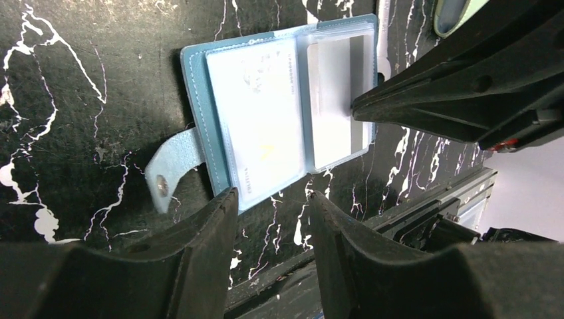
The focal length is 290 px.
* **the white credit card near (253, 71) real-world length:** 9.3 cm
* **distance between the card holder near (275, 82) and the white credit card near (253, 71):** 1.7 cm
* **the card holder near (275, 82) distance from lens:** 17.0 cm
